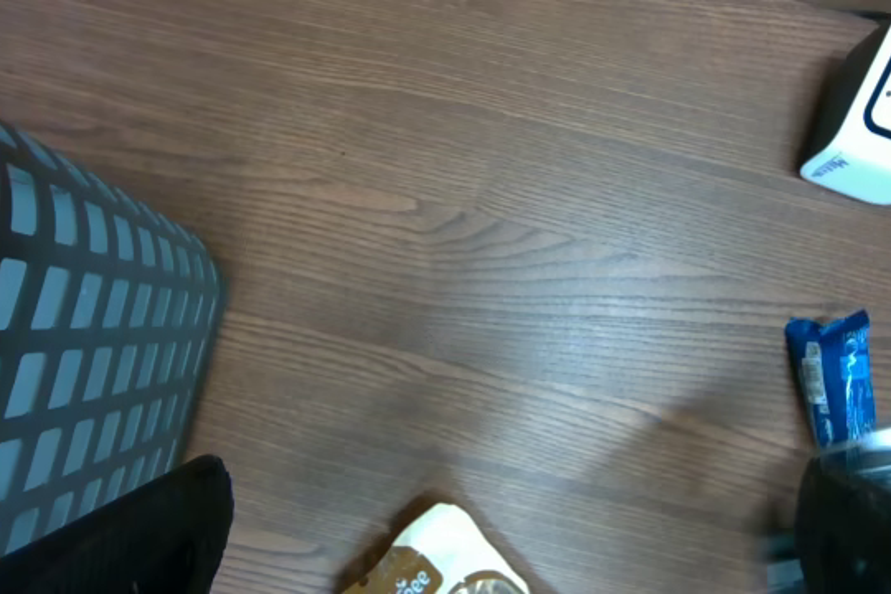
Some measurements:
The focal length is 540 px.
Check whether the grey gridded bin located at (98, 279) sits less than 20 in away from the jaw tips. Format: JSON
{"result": true}
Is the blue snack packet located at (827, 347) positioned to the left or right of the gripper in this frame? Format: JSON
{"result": "right"}
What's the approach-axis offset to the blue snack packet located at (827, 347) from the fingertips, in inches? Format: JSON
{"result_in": 11.4}
